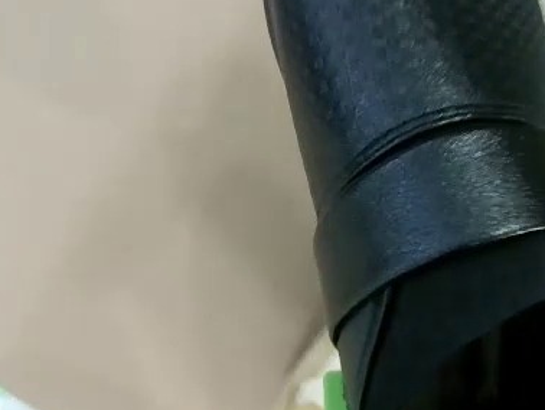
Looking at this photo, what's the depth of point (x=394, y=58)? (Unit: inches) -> 3.9
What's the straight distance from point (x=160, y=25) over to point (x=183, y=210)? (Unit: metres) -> 0.150
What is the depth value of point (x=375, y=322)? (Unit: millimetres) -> 91
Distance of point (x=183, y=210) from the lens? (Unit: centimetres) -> 42.7
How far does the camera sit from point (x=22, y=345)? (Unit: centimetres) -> 49.3
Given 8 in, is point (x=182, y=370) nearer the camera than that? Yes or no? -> No.
